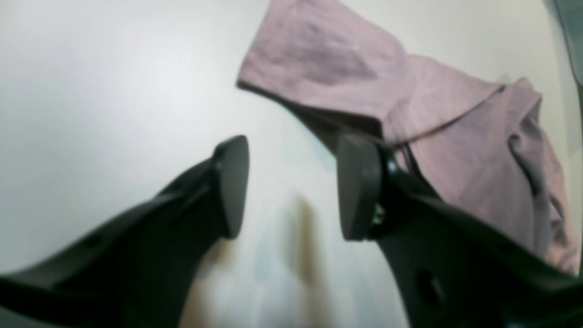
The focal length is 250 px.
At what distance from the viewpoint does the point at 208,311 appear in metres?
0.14

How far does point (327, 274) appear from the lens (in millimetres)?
175

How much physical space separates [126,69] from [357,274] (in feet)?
0.66

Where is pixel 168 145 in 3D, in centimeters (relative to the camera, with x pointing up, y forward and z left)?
(1.2, 14.2, 7.4)

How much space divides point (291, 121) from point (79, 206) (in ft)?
0.42

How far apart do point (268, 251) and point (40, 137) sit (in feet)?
0.44

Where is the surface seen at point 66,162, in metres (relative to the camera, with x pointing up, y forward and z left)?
(0.002, 0.122, 0.115)

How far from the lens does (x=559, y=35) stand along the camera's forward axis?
0.38 metres

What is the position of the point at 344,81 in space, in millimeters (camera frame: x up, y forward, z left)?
(61, 176, -34)

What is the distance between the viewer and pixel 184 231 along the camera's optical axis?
0.07 meters

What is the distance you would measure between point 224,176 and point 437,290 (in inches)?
2.86

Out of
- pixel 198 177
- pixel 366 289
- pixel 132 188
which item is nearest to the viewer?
pixel 198 177

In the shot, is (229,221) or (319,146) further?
(319,146)

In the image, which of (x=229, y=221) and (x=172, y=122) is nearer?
(x=229, y=221)

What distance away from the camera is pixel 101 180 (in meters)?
0.13

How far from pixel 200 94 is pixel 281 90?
5.2 cm

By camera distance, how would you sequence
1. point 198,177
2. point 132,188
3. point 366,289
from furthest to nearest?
point 366,289
point 132,188
point 198,177

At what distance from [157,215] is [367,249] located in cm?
16.4

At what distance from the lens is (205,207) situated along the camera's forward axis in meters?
0.08

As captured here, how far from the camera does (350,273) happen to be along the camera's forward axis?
0.18m

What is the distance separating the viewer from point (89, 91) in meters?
0.13

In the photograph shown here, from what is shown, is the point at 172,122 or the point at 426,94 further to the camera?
the point at 426,94

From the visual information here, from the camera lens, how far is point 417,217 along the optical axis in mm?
72
